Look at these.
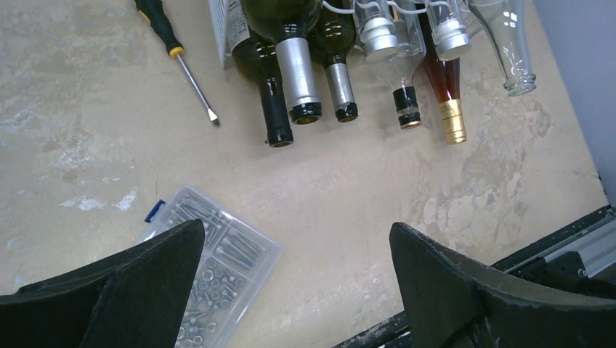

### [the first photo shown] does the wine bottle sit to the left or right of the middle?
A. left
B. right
B

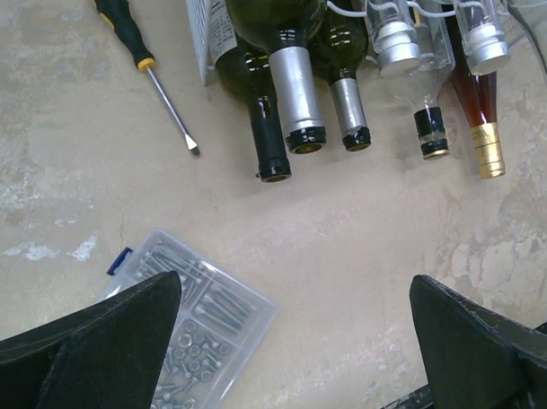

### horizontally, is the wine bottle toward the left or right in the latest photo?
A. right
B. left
A

